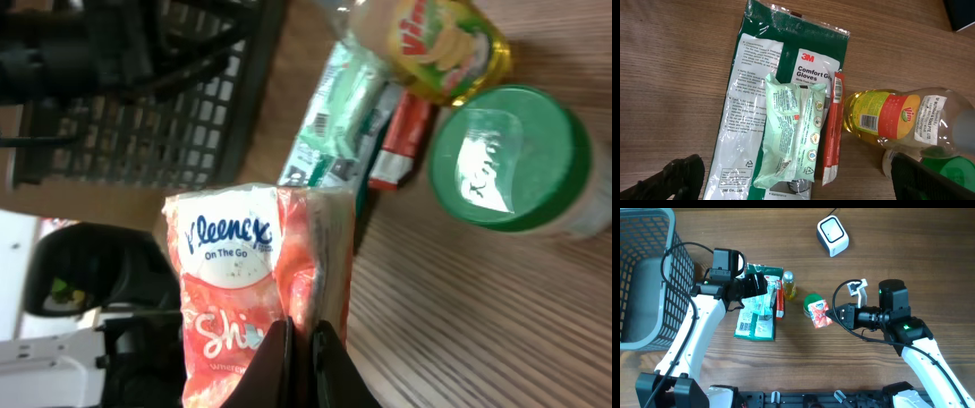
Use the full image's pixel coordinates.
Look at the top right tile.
**Question:** Determine the axial distance between the fingertips and the pale green wipes pack @ (788,128). Give it in cm. Answer in a sentence.
**Answer:** Only counting the approach direction, the pale green wipes pack @ (788,128) is forward of the fingertip plane by 8.8 cm.

**Question:** Compare the red sachet @ (833,128) and the yellow oil bottle @ (886,113): which is nearer the fingertips? Answer in a sentence.
**Answer:** The fingertips lie closer to one of the red sachet @ (833,128) and the yellow oil bottle @ (886,113): the yellow oil bottle.

**Question:** Which way, and how far, should the hand shift sideways to be centered on the pale green wipes pack @ (788,128)? Give it in cm. Answer in a sentence.
**Answer:** Centering the tool tip on the pale green wipes pack @ (788,128) calls for a sideways translation of 0.9 cm to the left.

